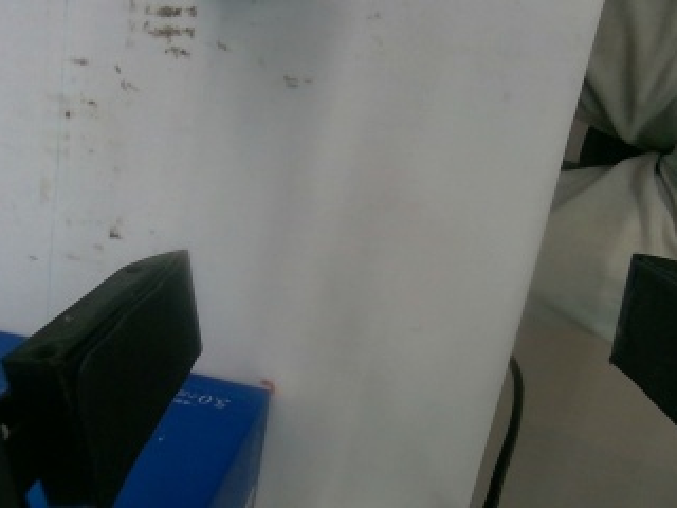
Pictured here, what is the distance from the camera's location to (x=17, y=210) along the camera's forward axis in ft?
0.957

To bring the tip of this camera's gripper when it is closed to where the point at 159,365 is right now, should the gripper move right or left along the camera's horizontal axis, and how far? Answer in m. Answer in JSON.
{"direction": "left", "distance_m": 0.047}

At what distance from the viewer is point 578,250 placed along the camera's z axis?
384 mm

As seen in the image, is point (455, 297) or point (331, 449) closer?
point (455, 297)

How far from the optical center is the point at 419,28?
25.2 cm

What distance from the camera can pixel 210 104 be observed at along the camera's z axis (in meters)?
0.270

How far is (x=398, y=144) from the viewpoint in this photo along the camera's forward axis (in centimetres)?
26.4

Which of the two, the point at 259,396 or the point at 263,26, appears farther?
the point at 259,396

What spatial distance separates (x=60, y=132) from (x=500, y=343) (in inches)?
11.67

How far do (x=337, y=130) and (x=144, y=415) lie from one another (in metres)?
0.215

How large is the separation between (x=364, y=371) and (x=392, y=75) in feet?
0.586

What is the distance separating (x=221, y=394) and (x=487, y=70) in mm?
246

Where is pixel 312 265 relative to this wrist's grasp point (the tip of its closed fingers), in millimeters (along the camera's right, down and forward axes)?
(-31, 1, 168)

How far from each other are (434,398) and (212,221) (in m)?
0.177

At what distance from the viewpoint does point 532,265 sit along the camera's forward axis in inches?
10.57

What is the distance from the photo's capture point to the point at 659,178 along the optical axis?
15.55 inches

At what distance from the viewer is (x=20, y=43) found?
0.898 ft

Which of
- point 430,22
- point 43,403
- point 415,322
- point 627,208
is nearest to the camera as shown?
point 43,403

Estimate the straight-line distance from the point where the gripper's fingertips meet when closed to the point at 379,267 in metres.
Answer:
0.165

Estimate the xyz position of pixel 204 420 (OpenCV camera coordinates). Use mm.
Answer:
(-74, 92, 256)

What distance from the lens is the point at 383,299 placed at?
28.0cm

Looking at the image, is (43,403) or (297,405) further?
(297,405)

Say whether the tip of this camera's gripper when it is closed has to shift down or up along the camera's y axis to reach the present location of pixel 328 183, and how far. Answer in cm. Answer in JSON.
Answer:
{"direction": "up", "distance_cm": 4.8}

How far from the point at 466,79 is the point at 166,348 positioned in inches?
9.09

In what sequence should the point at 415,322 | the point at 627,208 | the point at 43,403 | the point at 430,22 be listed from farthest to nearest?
the point at 627,208
the point at 415,322
the point at 430,22
the point at 43,403

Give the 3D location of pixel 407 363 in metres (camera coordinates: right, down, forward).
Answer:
(0.043, 0.068, 0.285)

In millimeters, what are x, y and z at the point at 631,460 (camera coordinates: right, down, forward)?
(640, 451, 965)
